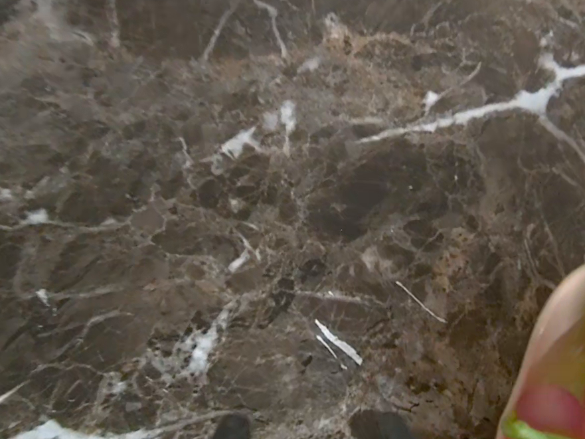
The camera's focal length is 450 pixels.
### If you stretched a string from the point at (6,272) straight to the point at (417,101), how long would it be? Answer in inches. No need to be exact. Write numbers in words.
Eight inches

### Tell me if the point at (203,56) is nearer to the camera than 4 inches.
No

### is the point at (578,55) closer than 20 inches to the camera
Yes

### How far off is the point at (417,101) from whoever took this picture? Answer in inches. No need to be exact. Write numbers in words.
Nine inches

